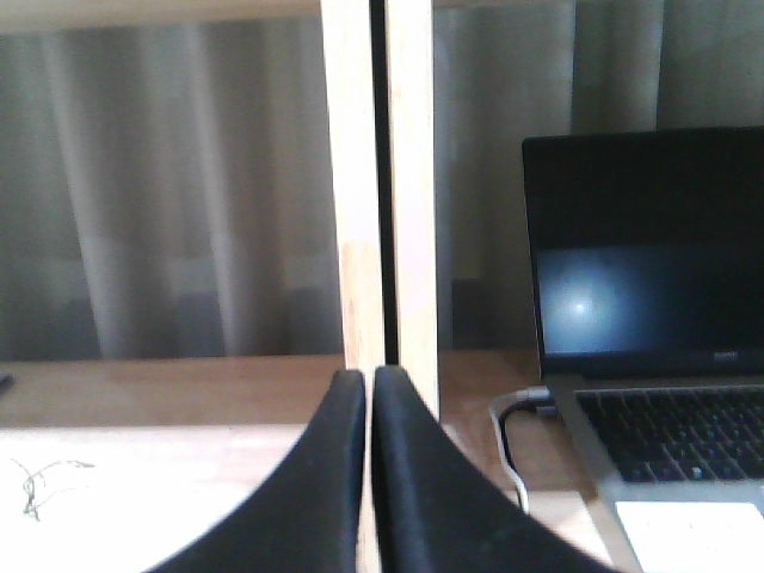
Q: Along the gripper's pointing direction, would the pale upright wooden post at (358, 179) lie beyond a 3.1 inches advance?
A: yep
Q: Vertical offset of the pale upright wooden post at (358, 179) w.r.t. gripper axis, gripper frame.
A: In the gripper frame, the vertical correction needed to align with the pale upright wooden post at (358, 179) is 0.5 inches up.
